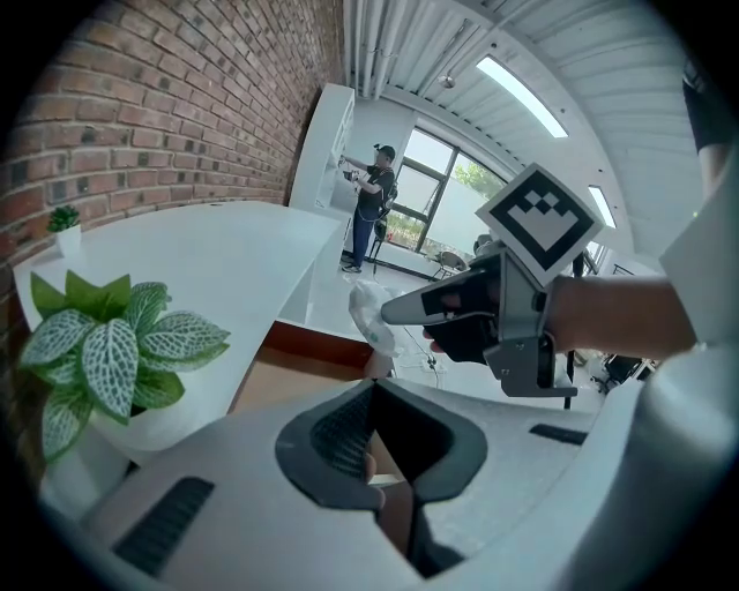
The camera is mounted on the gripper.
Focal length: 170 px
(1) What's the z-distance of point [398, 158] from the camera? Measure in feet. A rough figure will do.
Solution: 8ft.
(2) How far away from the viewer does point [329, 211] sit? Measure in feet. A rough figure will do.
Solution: 5ft.
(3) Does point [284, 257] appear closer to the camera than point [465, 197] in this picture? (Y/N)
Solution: Y.
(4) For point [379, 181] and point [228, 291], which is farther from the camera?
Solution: Point [379, 181].
